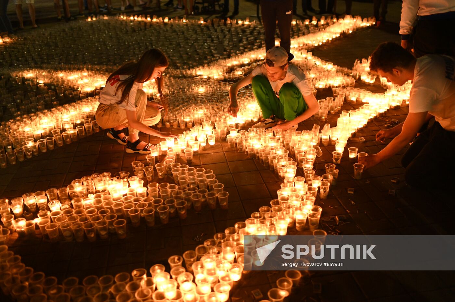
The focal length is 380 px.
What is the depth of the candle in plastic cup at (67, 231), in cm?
360.0
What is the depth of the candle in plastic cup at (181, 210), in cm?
381.4
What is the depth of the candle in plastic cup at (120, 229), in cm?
361.1
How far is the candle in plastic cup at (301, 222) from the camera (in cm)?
355.5
